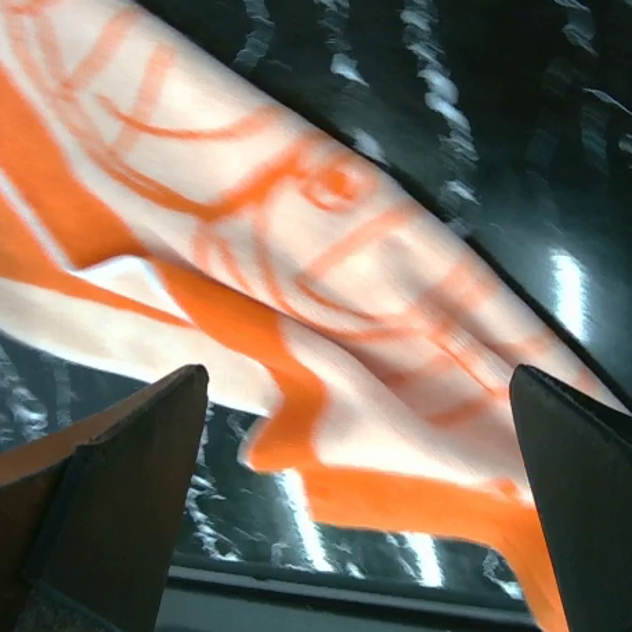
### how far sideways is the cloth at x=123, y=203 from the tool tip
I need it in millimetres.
122 millimetres to the left or so.

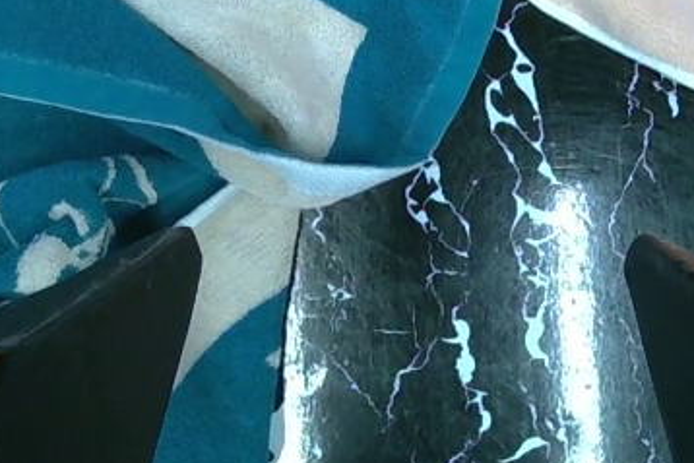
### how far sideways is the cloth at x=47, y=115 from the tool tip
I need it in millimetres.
156 millimetres to the left or so.

